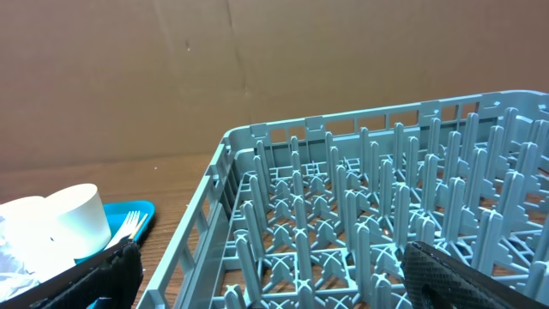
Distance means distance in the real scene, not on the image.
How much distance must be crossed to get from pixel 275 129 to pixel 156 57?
315 mm

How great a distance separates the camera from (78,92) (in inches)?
25.28

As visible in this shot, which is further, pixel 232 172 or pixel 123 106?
pixel 123 106

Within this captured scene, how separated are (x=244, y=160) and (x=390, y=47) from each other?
0.34 metres

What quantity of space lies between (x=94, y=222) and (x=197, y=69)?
0.35 metres

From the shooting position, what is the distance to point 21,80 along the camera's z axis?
2.124 feet

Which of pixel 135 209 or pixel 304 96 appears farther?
pixel 304 96

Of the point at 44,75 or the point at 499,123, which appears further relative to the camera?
the point at 44,75

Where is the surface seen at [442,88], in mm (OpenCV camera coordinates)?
(333, -126, 540)

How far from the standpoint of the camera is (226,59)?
1.855ft

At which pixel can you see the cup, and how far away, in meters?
[77, 218], 0.350 meters

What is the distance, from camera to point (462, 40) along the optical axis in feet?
1.64

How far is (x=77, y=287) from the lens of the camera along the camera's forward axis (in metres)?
0.07

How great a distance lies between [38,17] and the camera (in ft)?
1.89

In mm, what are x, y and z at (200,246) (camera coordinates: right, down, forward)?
(-71, 92, 274)

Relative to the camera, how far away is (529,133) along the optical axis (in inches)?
15.54

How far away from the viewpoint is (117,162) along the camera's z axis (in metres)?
0.70

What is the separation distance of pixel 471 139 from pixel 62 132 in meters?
0.88
